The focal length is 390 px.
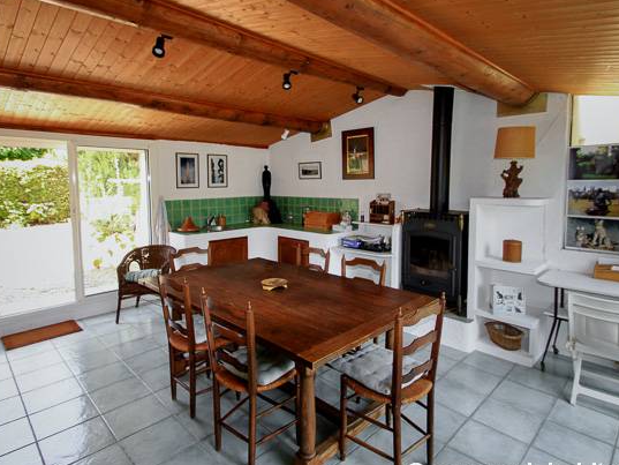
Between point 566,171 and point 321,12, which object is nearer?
point 321,12

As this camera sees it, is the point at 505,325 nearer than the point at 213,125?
Yes

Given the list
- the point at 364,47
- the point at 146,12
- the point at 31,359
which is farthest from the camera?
the point at 31,359

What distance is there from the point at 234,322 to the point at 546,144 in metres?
3.40

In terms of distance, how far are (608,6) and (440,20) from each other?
75cm

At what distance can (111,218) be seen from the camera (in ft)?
16.6

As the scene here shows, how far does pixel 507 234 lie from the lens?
13.5ft

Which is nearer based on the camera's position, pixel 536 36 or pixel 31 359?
pixel 536 36

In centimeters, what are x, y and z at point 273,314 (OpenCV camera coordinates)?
(-23, 51, 245)

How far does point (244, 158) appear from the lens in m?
6.50

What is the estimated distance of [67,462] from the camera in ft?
7.50

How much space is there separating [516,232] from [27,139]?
5281 mm

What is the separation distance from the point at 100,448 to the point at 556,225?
4.15 metres

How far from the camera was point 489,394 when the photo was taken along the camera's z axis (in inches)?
122

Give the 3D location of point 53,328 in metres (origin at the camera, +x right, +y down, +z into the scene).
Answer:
(-2.94, 1.10, 4.39)

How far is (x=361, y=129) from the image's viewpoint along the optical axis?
5.35 meters

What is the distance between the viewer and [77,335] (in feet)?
13.8

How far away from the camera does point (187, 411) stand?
2.80 meters

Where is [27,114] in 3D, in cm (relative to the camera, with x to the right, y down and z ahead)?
(-287, -120, 388)

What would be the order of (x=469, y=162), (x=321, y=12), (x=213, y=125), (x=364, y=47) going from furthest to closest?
(x=213, y=125), (x=469, y=162), (x=364, y=47), (x=321, y=12)

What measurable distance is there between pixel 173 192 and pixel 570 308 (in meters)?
4.83

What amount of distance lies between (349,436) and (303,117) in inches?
168

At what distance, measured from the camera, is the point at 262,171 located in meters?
6.80
